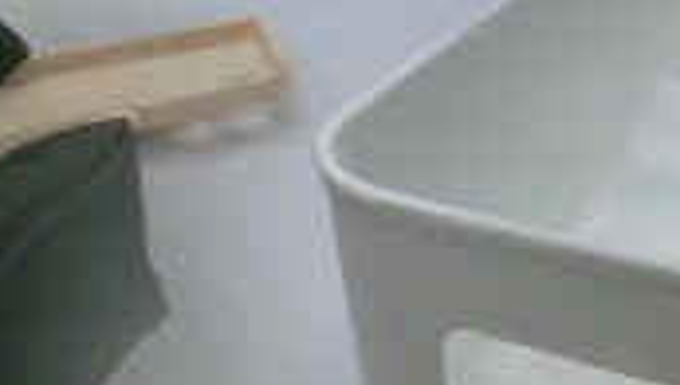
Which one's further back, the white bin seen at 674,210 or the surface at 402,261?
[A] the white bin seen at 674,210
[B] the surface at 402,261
A
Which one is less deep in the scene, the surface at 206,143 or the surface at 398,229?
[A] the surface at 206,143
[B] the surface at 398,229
B
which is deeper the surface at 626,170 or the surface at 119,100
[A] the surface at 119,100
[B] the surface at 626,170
A
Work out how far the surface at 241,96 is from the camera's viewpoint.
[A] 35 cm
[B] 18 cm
A
